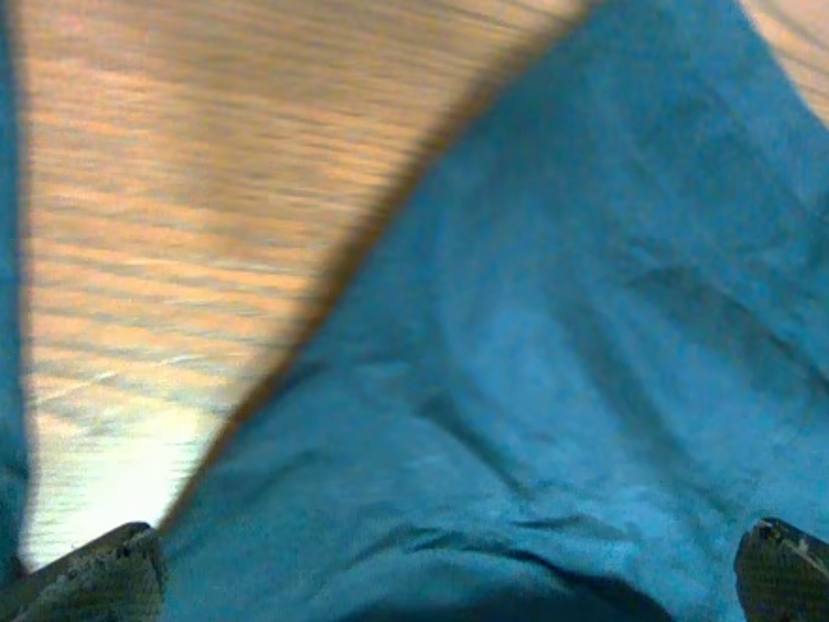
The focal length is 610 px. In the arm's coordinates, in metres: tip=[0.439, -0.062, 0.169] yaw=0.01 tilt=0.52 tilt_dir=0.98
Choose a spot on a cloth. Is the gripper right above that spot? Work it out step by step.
Cloth: pixel (651, 348)
Spot straight below the gripper: (327, 403)
Offset right in the picture ≈ 0.157 m
Offset up in the picture ≈ 0.023 m
Picture right, in the arm's axes = (cos(yaw), sin(yaw)) = (cos(0.01), sin(0.01)) = (1.000, 0.010)
Picture up, in the arm's axes = (-sin(yaw), cos(yaw)) = (-0.010, 1.000)
Move = offset right × picture right + offset up × picture up = 0.157 × (1.000, 0.010) + 0.023 × (-0.010, 1.000) = (0.157, 0.025) m
Target = tip + move = (0.439, -0.062) + (0.157, 0.025) = (0.596, -0.037) m
Length of the move = √(0.157² + 0.025²) = 0.159 m
Lined up (within 0.02 m)? 0.159 ≥ 0.02, so no
